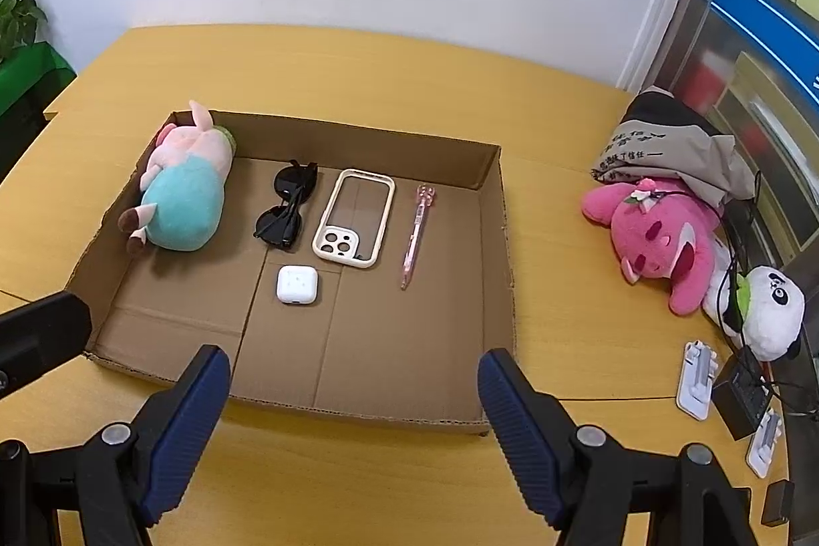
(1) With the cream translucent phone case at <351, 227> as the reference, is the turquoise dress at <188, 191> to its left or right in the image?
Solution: left
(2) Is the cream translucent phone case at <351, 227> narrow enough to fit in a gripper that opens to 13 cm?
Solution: Yes
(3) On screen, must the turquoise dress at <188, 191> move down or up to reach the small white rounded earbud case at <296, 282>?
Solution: down
